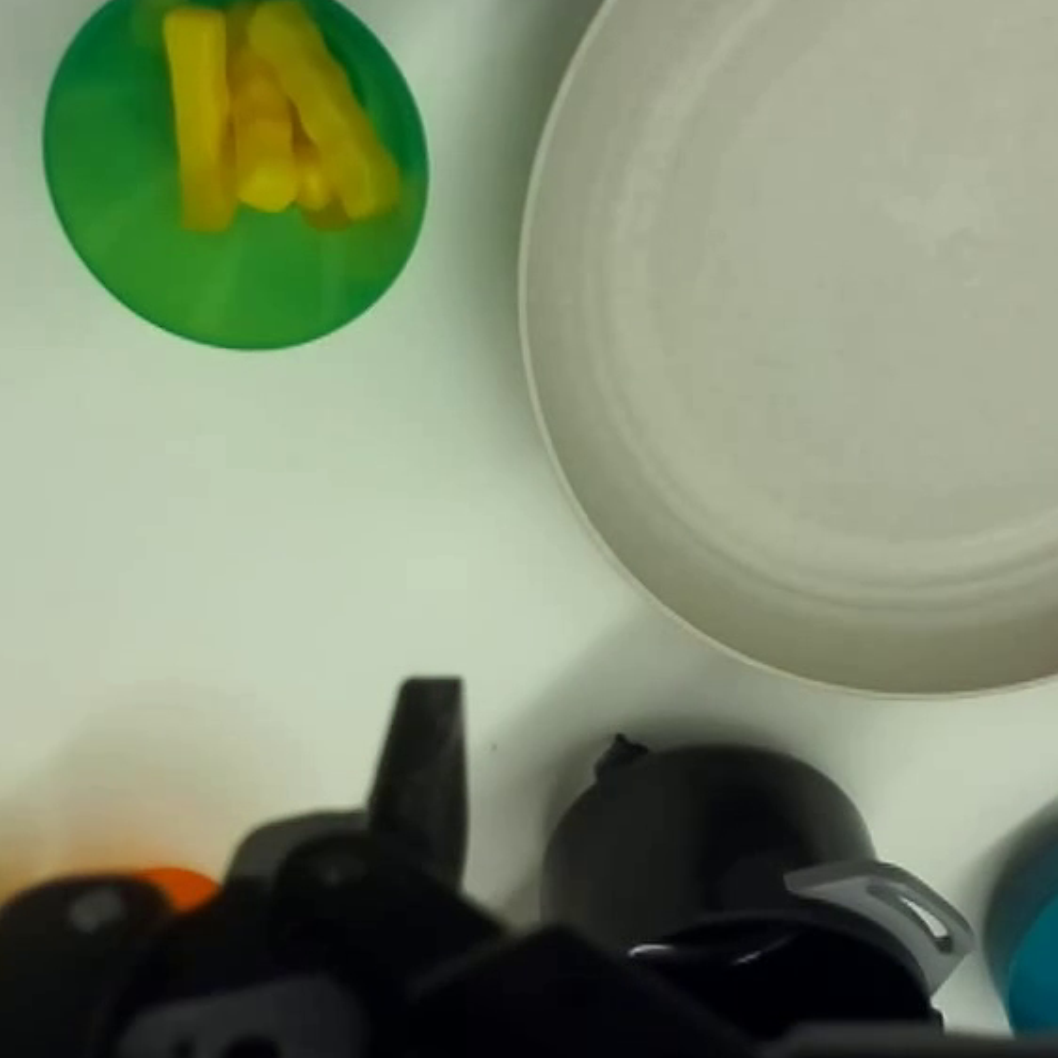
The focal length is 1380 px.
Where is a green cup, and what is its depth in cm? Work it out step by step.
Location: (164, 253)
Edge pixels: (44, 157), (428, 157)
Size in the image = 428 − 44 = 384 px
Real size ≈ 8.0 cm
Distance from the camera = focal length × real size / size in the image = 1380 × 8.0 / 384 = 28.8 cm
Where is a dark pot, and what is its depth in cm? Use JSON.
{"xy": [671, 829], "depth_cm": 39.3}
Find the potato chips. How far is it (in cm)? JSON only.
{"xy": [266, 110], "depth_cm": 31.0}
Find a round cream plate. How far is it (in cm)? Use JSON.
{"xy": [970, 243], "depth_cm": 38.0}
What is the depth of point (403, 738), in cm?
13.9
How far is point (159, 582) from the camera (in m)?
0.411
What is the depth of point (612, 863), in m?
0.392
